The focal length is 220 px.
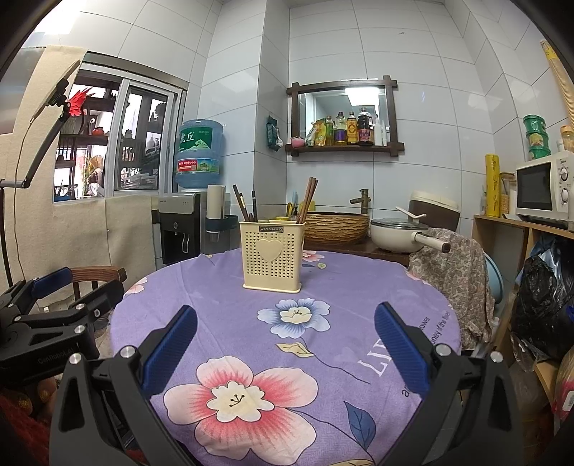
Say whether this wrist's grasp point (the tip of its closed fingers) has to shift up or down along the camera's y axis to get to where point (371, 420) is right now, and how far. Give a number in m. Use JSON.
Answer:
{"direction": "down", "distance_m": 0.133}

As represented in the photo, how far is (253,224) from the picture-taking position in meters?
0.465

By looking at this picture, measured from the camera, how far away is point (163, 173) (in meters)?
1.137

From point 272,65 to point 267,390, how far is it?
1.633m

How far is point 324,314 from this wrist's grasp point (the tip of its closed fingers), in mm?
268

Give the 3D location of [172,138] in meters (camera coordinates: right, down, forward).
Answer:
(-0.713, -0.653, 1.131)

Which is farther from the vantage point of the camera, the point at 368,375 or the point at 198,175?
the point at 198,175

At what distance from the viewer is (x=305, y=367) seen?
240mm

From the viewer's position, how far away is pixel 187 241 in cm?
104.7

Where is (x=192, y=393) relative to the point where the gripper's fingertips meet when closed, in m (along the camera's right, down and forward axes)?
(-0.104, 0.128, 0.052)

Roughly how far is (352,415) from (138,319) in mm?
361

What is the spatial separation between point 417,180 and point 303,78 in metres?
1.076

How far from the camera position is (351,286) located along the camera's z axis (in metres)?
0.498

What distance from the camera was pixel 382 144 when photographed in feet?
3.636

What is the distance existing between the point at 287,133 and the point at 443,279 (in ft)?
4.309

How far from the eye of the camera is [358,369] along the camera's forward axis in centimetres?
22.5

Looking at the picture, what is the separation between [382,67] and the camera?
1.034 metres

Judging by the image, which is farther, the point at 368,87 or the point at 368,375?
the point at 368,87

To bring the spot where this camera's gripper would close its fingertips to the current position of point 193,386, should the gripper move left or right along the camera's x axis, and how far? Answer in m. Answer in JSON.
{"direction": "left", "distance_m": 0.106}

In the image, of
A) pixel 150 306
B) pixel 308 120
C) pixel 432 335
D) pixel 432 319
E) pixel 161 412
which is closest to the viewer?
pixel 161 412

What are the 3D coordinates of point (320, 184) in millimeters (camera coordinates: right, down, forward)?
(219, -383, 1387)

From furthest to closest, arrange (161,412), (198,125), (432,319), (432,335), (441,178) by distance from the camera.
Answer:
(441,178) → (198,125) → (432,319) → (432,335) → (161,412)

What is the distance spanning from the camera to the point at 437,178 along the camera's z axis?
1.062 meters

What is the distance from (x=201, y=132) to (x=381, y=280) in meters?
1.062

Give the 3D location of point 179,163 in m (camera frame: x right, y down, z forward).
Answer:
(-0.576, -0.426, 1.024)

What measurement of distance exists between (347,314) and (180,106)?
1.484 m

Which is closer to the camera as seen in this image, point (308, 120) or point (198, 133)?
point (198, 133)
